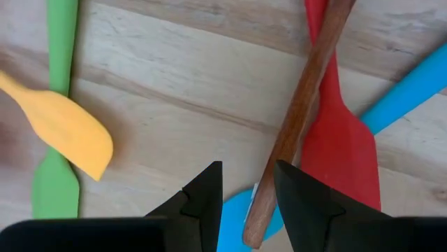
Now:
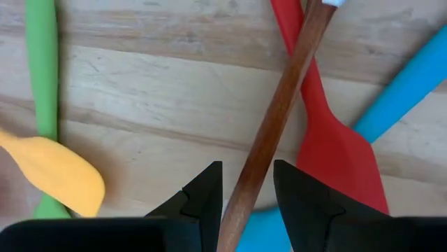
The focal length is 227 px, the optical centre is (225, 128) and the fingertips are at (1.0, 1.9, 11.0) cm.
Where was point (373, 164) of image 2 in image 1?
[373, 156]
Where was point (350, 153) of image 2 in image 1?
[355, 141]
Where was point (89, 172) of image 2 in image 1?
[98, 132]
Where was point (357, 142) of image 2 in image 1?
[363, 133]
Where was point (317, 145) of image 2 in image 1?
[326, 130]
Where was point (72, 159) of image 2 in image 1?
[82, 117]
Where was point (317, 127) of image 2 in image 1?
[328, 113]
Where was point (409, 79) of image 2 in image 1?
[420, 78]
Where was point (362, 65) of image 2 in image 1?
[378, 59]
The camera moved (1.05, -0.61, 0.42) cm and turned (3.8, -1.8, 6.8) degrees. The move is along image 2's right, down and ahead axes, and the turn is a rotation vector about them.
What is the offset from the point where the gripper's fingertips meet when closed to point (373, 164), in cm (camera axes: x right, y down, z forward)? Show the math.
In image 1: (373, 156)
Lens distortion: small
Corrected for the turn = (373, 156) rotated by (-3.8, 1.8, -6.8) degrees = (388, 153)
Parallax in x = 388 - 373 = 15 px
Pixels from centre = 388 - 225 = 163 px
Depth = (focal length * move right - pixels from centre * move ahead) / parallax = (227 * 1.05 - 163 * 0.42) / 15 = (238.35 - 68.46) / 15 = 169.89 / 15 = 11.3 cm
Right of the camera = (x - centre x) * depth / focal length = (373 - 225) * 11.3 / 227 = 7.4 cm
Down from the camera = (y - centre y) * depth / focal length = (164 - 128) * 11.3 / 227 = 1.8 cm
Offset = (right, down, depth) - fingertips = (7.4, 1.8, 11.3) - (1.0, 1.9, 11.0) = (6.4, -0.1, 0.3) cm
Is that point where the fingertips would close? no
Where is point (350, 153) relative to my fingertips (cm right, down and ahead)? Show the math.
In image 1: (355, 141)
Lens distortion: small
Corrected for the turn = (355, 141) rotated by (-3.8, 1.8, -6.8) degrees = (367, 140)
Parallax in x = 367 - 350 = 17 px
Pixels from centre = 367 - 225 = 142 px
Depth = (focal length * move right - pixels from centre * move ahead) / parallax = (227 * 1.05 - 142 * 0.42) / 17 = (238.35 - 59.64) / 17 = 178.71 / 17 = 10.5 cm
Right of the camera = (x - centre x) * depth / focal length = (350 - 225) * 10.5 / 227 = 5.8 cm
Down from the camera = (y - centre y) * depth / focal length = (153 - 128) * 10.5 / 227 = 1.2 cm
Offset = (right, down, depth) - fingertips = (5.8, 1.2, 10.5) - (1.0, 1.9, 11.0) = (4.8, -0.7, -0.5) cm
Is that point where the fingertips would close? maybe
